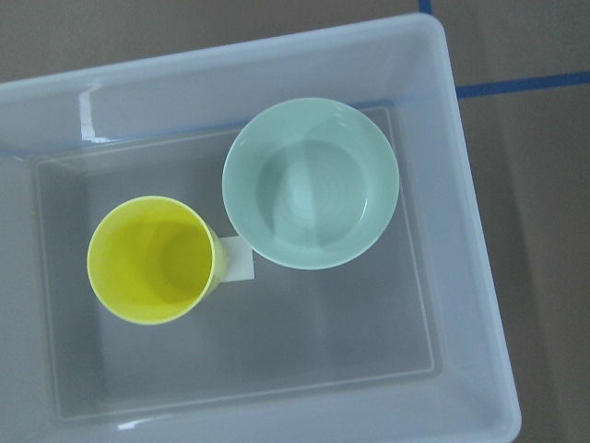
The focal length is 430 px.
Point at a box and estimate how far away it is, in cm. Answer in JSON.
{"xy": [382, 346], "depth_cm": 31.9}
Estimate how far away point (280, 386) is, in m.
0.318
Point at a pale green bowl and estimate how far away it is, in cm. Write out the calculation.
Pixel: (312, 174)
Opposite edges: (250, 243), (371, 122)
Size in pixels = √((371 - 250)² + (243 - 122)²) = 171 px
Physical size ≈ 11.9 cm
Depth = focal length × physical size / size in pixels = 430 × 11.9 / 171 = 29.9 cm
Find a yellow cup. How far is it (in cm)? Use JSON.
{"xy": [157, 258], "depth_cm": 31.9}
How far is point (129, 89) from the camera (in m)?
0.279
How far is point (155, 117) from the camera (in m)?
0.319
